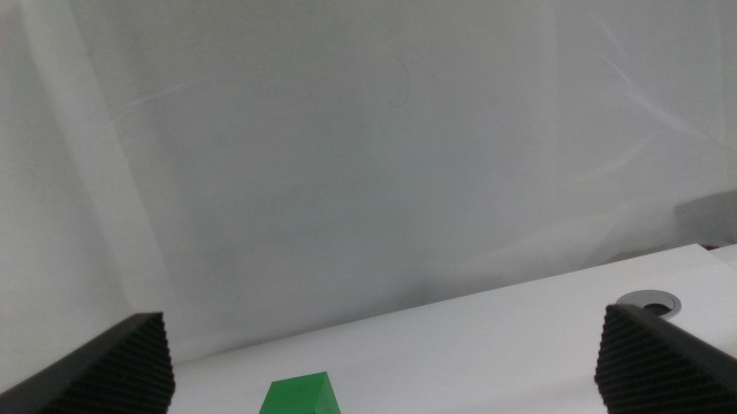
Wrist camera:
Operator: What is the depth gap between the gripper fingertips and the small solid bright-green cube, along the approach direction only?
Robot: Around 0.237 m.
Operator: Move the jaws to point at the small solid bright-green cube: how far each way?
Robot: Left 0.059 m; down 0.210 m.
